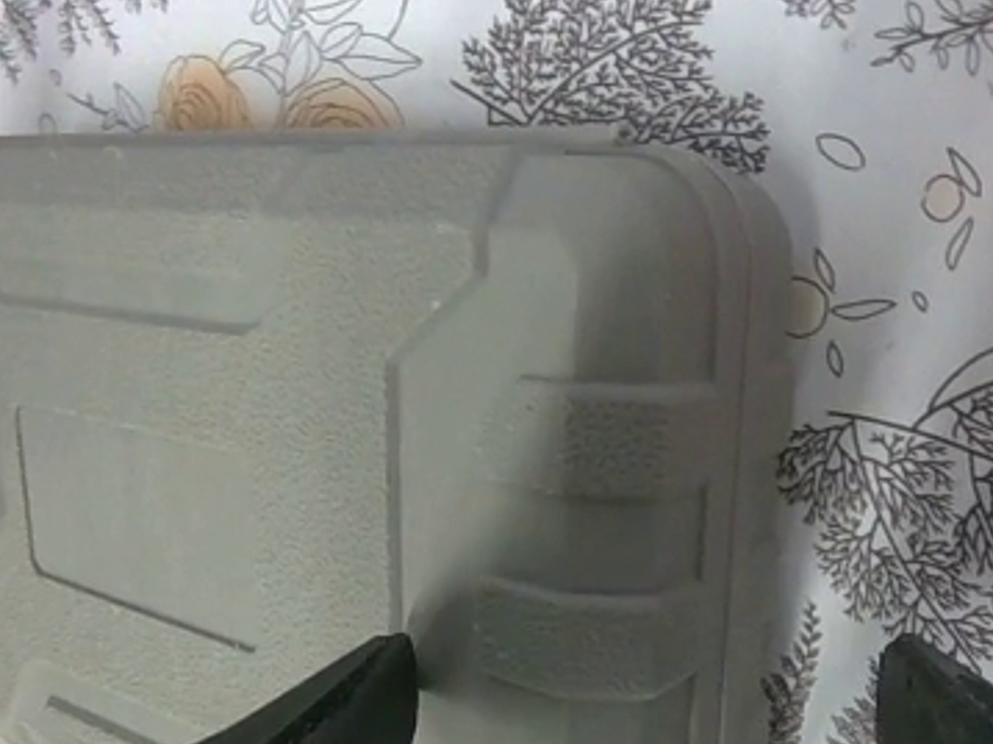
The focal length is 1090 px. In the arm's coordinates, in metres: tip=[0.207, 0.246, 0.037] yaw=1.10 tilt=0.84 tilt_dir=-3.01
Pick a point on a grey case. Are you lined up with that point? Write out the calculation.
Grey case: at (228, 406)
Spot straight below the gripper: (642, 658)
Gap right in the image ≈ -0.061 m
Gap up in the image ≈ 0.033 m
Image right, in the arm's axes = (cos(yaw), sin(yaw)) = (cos(1.10), sin(1.10)) = (0.454, 0.891)
Image up, in the arm's axes = (-sin(yaw), cos(yaw)) = (-0.891, 0.454)
Move = gap right × image right + gap up × image up = -0.061 × (0.454, 0.891) + 0.033 × (-0.891, 0.454) = (-0.057, -0.039) m
Target = tip + move = (0.207, 0.246) + (-0.057, -0.039) = (0.150, 0.207) m
Distance to move = √((-0.057)² + (-0.039)²) = 0.069 m
Lined up (within 0.02 m)? 0.069 ≥ 0.02, so no
